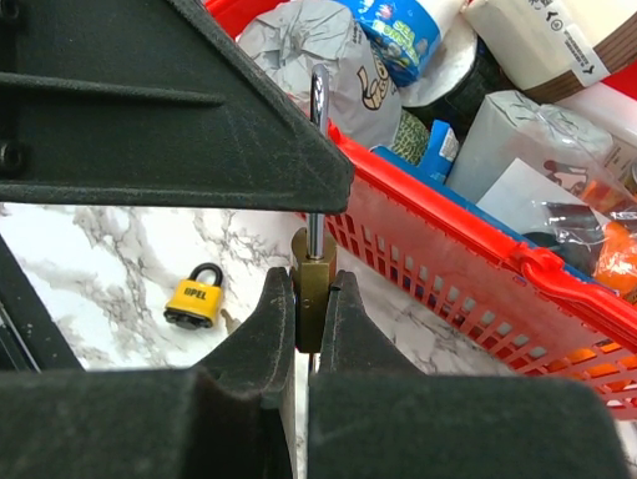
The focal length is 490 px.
The real-world distance between the spot at (124, 210) and the spot at (322, 352) is approximately 0.537 m.
The spot at (258, 9) appears at a camera distance of 0.390 m.
The spot at (419, 65) sits 0.401 m from the camera.
By my estimate, the spot at (322, 352) is 0.089 m from the camera.
In camera coordinates, the spot at (166, 329) has a depth of 0.501 m.
Of the spot at (220, 77) and the spot at (124, 210), the one farther from the camera is the spot at (124, 210).
The photo places the spot at (501, 226) at a depth of 0.323 m.
